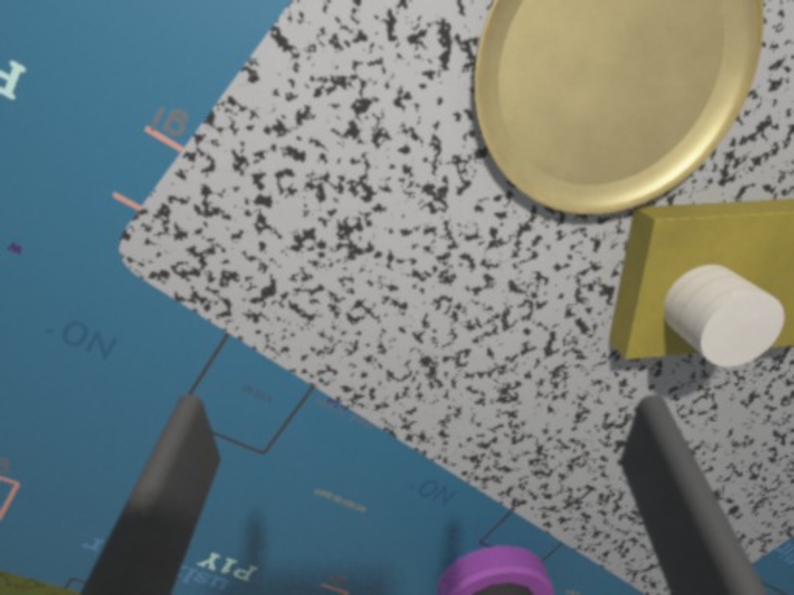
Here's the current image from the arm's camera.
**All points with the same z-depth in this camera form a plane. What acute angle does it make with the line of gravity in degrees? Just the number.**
62

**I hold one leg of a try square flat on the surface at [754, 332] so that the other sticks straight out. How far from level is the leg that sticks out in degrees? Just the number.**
90

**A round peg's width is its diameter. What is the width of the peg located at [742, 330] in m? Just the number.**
0.043

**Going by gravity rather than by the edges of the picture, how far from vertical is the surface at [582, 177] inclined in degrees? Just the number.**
89

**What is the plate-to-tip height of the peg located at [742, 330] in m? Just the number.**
0.035

